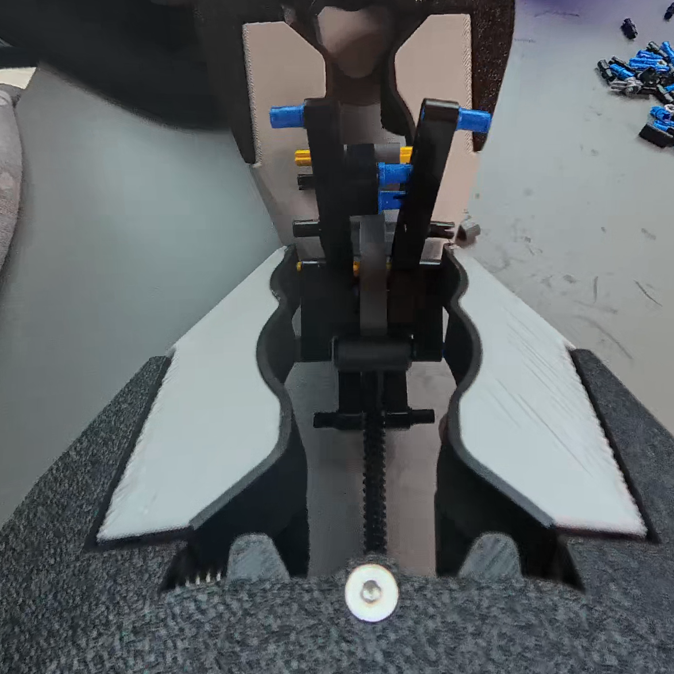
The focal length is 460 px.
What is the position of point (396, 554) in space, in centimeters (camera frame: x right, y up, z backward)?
(2.1, -7.0, -15.7)

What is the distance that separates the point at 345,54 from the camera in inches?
6.23

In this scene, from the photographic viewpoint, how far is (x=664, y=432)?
73 millimetres

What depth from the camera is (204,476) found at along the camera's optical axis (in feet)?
0.238

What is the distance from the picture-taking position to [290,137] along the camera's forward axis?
5.63 inches

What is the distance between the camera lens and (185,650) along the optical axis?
0.170 ft

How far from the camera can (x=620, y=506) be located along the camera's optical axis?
6.4 cm

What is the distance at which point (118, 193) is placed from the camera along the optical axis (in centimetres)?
21.4

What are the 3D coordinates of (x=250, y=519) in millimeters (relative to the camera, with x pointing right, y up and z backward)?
(-12, -26, -71)

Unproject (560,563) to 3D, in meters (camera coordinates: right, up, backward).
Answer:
(0.030, -0.030, -0.062)

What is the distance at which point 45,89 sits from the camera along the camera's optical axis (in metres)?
0.239

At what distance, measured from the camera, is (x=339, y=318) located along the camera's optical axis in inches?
5.33

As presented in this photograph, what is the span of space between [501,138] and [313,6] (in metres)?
0.139
